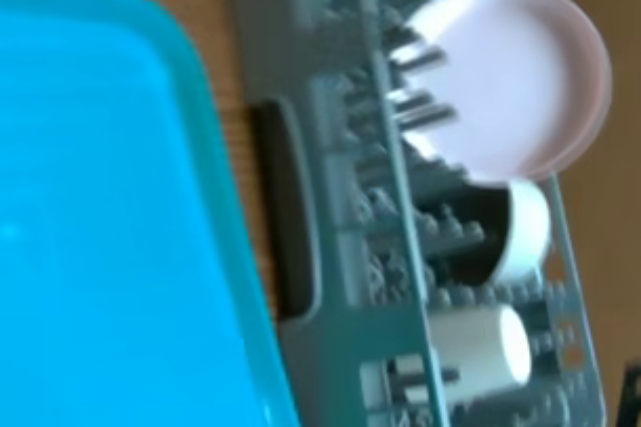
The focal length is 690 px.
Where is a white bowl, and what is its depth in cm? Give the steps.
Position in the image: (518, 78)
Edges: (406, 80), (610, 80)
Apparent size = 610 - 406 = 204 px
True size ≈ 17.3 cm
Depth = focal length × true size / apparent size = 690 × 17.3 / 204 = 58.5 cm
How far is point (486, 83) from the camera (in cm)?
61.4
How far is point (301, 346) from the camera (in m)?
0.45
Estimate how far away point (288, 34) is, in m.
0.47
